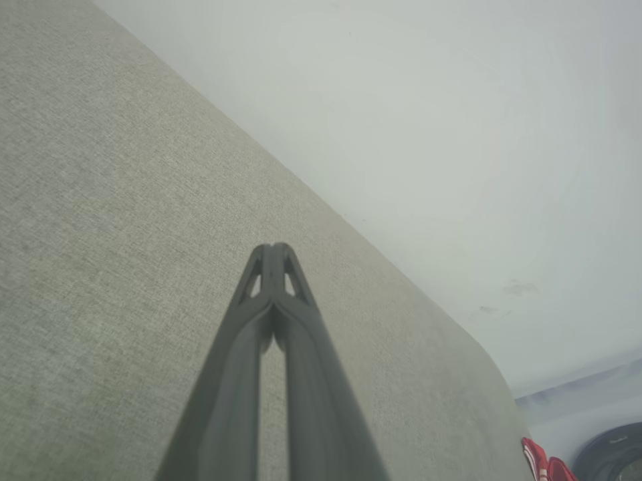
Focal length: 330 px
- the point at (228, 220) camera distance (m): 0.270
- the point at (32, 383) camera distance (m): 0.123
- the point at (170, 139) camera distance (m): 0.275
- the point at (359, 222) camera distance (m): 0.722
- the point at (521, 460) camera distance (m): 0.466
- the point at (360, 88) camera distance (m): 0.559
